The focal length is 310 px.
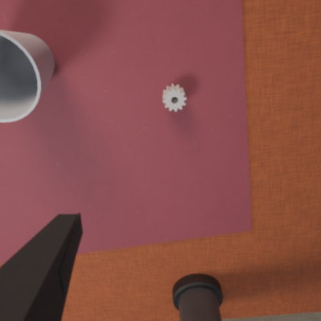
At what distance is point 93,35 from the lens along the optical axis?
363 mm

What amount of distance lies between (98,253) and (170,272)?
131 millimetres

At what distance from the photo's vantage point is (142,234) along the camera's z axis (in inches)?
19.87

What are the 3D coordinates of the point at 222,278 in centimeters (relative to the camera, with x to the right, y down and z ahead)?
(11.1, 21.1, 55.7)

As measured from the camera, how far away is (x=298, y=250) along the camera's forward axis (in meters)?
0.53

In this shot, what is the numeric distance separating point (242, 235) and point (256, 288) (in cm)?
13.2

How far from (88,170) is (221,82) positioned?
220 millimetres

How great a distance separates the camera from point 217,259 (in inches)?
21.10

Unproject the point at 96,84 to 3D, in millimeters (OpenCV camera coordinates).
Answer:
(-80, -95, 390)

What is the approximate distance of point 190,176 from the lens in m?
0.45

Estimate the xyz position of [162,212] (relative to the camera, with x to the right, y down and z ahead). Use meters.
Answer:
(0.004, 0.082, 0.485)

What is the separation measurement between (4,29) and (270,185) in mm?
407

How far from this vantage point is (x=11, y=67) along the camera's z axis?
1.230 ft

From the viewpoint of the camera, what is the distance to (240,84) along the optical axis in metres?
0.39

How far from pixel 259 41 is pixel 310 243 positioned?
1.131 ft

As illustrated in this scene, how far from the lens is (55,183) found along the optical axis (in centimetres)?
45.8

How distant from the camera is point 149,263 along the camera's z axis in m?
0.54
